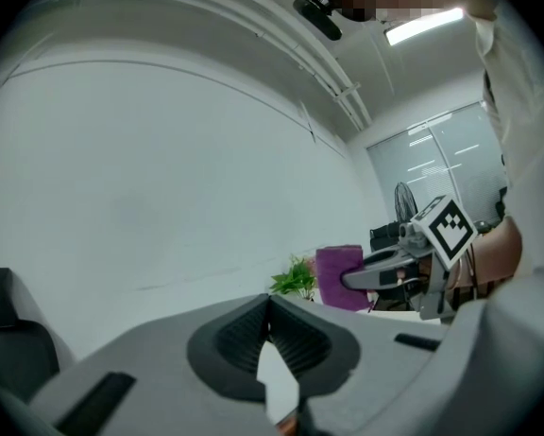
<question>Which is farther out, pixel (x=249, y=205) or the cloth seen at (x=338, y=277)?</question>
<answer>Pixel (x=249, y=205).</answer>
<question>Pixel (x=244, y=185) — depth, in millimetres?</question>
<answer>620 mm.</answer>
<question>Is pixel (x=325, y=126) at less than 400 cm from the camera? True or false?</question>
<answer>True.</answer>
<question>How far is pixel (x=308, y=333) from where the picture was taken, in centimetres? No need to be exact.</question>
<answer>6 cm.</answer>
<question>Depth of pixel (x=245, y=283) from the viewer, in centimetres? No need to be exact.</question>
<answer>50 cm.</answer>
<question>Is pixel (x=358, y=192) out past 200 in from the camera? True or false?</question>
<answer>False.</answer>
